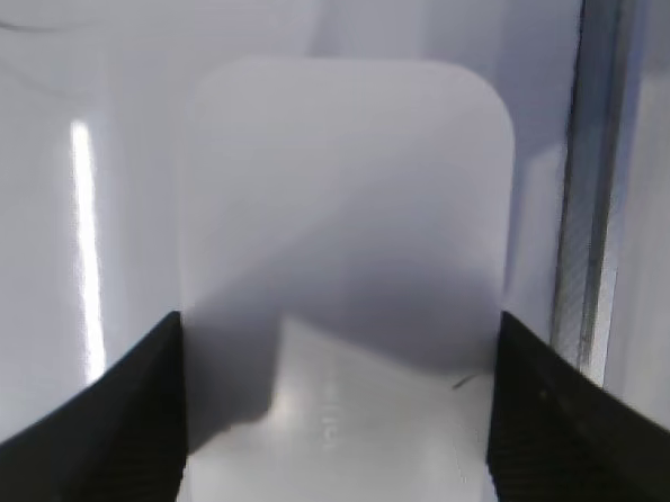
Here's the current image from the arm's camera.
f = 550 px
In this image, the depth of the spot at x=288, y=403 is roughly 11.2 centimeters.
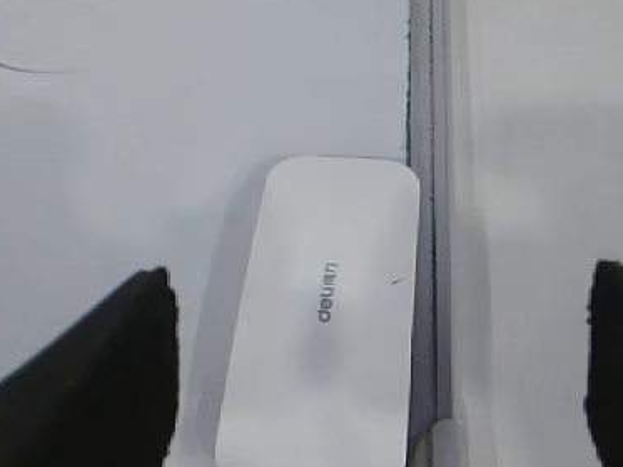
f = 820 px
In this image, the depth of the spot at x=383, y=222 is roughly 30.7 centimeters.
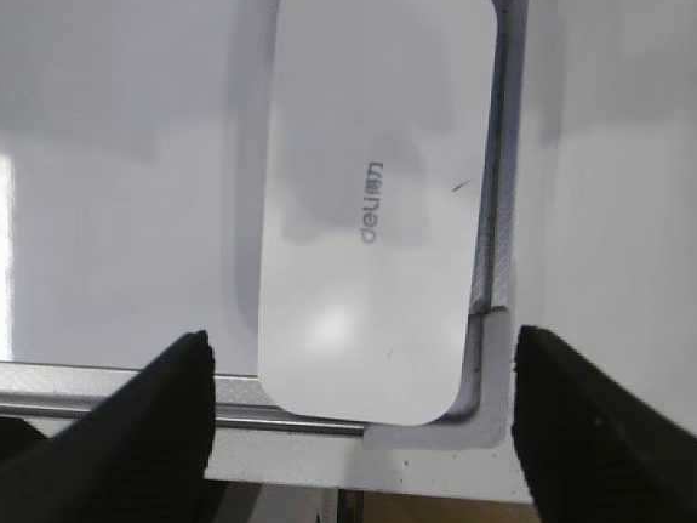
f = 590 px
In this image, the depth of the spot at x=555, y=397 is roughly 9.8 centimeters.
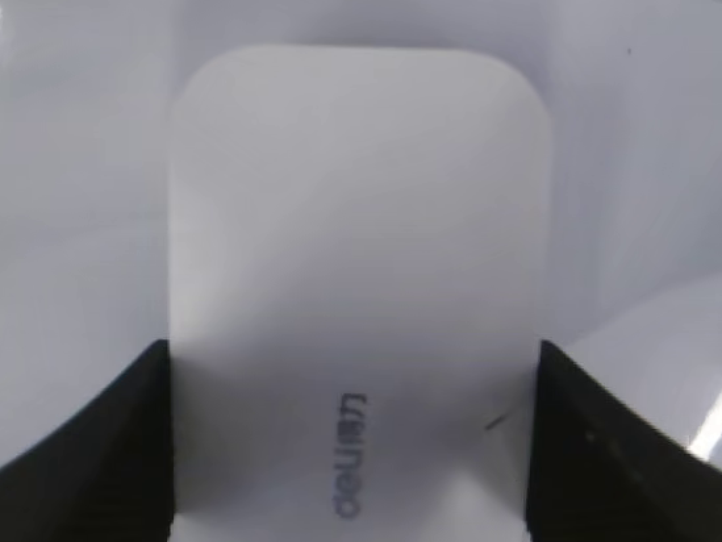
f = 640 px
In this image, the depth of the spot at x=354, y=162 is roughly 10.3 centimeters.
